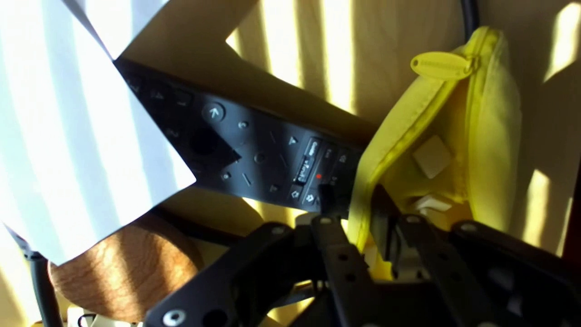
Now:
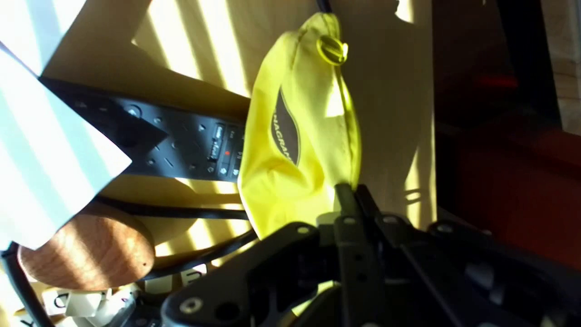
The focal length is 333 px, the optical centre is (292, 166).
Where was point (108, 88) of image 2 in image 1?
[195, 80]
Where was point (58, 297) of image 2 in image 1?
[83, 316]
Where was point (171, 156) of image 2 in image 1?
[251, 172]
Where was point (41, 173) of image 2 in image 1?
[96, 167]
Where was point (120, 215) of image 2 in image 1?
[173, 235]
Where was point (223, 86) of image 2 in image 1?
[326, 98]
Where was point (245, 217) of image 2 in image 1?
hidden
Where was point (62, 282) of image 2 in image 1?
[90, 303]
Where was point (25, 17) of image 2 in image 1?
out of view
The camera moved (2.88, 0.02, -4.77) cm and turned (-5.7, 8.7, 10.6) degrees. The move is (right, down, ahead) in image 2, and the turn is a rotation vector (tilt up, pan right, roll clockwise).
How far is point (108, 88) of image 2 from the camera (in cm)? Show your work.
Same point in image 1: (195, 80)
Lens distortion: small
With the camera's turn undone = (195, 80) rotated by (5.7, -8.7, -10.6) degrees = (114, 63)
Parallax in y = 63 - 88 = -25 px
Pixels from centre = 63 - 166 = -103 px
Depth = (focal length · move down - pixels from centre · move ahead) / parallax = (333 · 0.02 - (-103) · (-4.77)) / (-25) = (6.66 - 491.31) / (-25) = -484.65 / (-25) = 19.4 cm
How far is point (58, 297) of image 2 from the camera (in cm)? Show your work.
Same point in image 1: (83, 316)
Lens distortion: small
With the camera's turn undone = (83, 316) rotated by (5.7, -8.7, -10.6) degrees = (49, 333)
Parallax in y = 333 - 297 = 36 px
Pixels from centre = 333 - 166 = 167 px
Depth = (focal length · move down - pixels from centre · move ahead) / parallax = (333 · 0.02 - 167 · (-4.77)) / 36 = (6.66 - (-796.59)) / 36 = 803.25 / 36 = 22.3 cm
